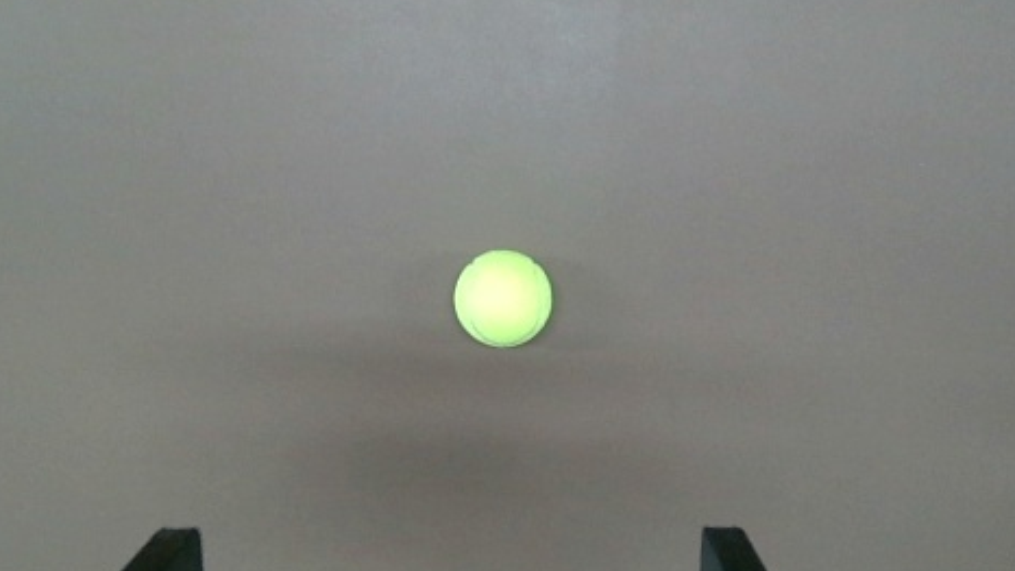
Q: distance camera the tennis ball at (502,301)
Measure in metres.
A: 0.558
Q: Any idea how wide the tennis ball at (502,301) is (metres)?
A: 0.066
